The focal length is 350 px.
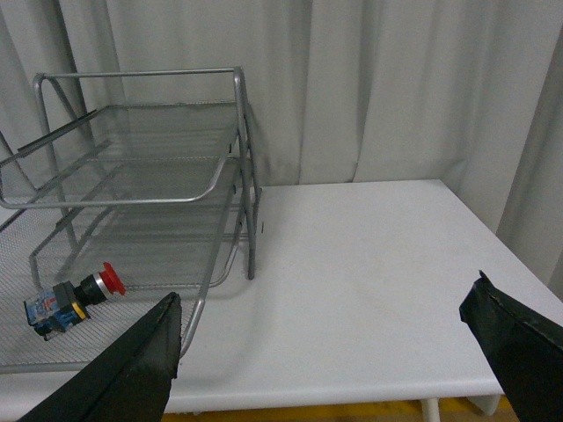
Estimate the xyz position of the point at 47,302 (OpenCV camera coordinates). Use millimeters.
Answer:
(-215, 81, 319)

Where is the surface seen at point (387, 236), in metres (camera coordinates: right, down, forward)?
(0.179, 0.037, 0.592)

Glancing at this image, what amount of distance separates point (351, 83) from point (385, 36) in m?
0.09

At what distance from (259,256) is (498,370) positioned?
47.5 cm

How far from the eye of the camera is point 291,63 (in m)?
0.61

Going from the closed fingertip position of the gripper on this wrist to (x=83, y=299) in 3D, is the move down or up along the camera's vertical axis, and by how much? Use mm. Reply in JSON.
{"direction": "down", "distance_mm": 58}

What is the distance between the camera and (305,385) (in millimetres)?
363

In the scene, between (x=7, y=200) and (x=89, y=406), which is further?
(x=7, y=200)

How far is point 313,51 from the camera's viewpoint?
1.969 ft

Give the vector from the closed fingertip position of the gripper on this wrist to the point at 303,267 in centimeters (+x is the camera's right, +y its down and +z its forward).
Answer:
(2.5, 5.7, 42.8)

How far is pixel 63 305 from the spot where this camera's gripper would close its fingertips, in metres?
0.31

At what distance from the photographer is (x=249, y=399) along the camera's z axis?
352 millimetres

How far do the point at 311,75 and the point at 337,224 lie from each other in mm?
270

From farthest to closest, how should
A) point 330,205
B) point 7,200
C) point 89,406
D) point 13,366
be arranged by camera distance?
point 330,205 → point 7,200 → point 13,366 → point 89,406

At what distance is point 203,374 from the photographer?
375 millimetres

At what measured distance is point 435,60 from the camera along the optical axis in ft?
2.02

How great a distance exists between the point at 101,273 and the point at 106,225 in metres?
0.32

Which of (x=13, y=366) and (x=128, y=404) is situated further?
(x=13, y=366)

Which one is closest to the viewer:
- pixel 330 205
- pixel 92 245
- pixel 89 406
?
pixel 89 406

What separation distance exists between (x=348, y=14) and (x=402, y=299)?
1.506ft

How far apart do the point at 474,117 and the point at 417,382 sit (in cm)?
53.5

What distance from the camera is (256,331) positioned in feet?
1.40

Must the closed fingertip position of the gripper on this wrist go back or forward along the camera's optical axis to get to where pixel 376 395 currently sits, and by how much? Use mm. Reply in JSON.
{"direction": "forward", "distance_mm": 256}

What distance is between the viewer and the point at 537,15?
1.806ft

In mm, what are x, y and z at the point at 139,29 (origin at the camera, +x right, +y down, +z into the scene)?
(-234, -306, 571)

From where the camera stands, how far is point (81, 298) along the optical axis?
33.0cm

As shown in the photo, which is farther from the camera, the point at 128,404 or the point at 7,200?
the point at 7,200
